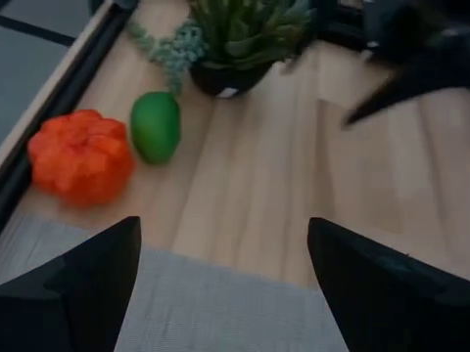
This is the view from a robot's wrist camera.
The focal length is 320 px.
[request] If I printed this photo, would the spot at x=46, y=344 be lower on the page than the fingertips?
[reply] Yes.
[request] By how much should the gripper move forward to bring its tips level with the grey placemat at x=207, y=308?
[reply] That'd be 9.5 cm.
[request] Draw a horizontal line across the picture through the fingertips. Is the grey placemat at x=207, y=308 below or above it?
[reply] The grey placemat at x=207, y=308 appears below the fingertips in the picture.
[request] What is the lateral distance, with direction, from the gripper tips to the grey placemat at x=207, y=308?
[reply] Close to 0.7 cm left.
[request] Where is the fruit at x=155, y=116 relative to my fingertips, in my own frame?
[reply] 5.0 cm left, 1.3 cm up and 17.3 cm forward to get there.
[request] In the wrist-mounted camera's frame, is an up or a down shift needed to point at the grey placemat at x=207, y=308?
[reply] I'd say down.
